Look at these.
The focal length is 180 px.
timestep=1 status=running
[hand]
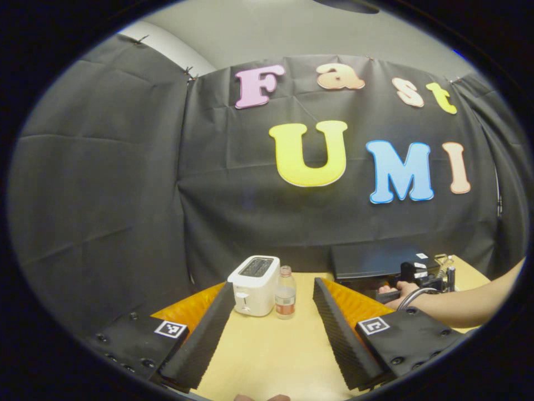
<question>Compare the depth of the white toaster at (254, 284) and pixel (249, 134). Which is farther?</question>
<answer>pixel (249, 134)</answer>
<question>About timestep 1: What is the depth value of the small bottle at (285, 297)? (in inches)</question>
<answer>18.2</answer>
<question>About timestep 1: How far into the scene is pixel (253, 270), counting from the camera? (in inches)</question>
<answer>22.3</answer>
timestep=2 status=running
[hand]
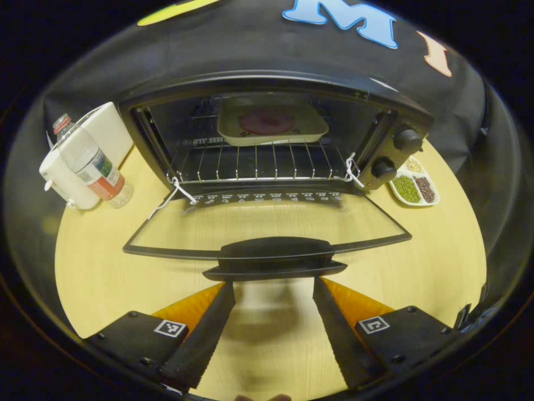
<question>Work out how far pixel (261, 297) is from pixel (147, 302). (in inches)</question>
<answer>6.8</answer>
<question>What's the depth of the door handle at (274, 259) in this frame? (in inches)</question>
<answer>4.6</answer>
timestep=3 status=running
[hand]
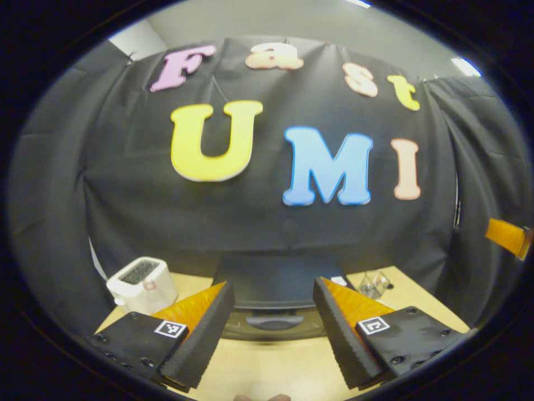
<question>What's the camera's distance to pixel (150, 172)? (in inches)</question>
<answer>24.3</answer>
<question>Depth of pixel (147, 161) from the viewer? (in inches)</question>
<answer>24.0</answer>
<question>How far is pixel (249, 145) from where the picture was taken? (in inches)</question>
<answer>24.8</answer>
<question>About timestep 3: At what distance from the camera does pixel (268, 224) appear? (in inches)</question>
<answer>27.0</answer>
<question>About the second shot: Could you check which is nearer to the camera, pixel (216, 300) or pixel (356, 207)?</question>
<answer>pixel (216, 300)</answer>
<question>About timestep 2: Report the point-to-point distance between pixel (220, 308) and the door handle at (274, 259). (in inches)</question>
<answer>2.3</answer>
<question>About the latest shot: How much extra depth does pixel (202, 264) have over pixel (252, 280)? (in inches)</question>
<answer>12.4</answer>
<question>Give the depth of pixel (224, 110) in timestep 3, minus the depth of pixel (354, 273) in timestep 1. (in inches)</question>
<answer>7.4</answer>
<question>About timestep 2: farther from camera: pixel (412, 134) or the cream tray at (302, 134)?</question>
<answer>cream tray at (302, 134)</answer>
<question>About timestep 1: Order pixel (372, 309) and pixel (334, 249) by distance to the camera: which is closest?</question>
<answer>pixel (372, 309)</answer>
